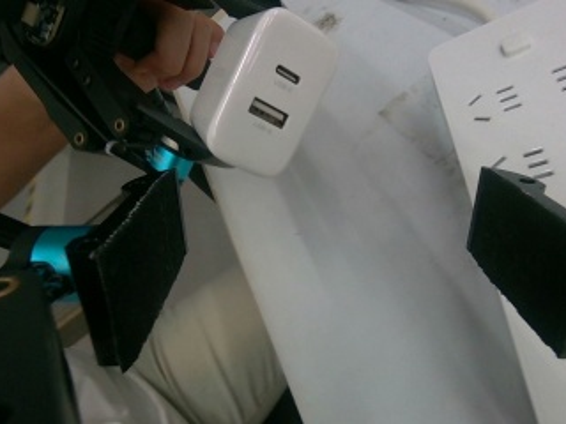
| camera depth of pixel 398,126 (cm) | 25.5 |
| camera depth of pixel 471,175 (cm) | 18.0 |
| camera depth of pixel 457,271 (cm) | 19.2 |
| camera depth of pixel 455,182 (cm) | 21.4 |
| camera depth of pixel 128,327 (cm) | 8.0 |
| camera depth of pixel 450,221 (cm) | 20.6 |
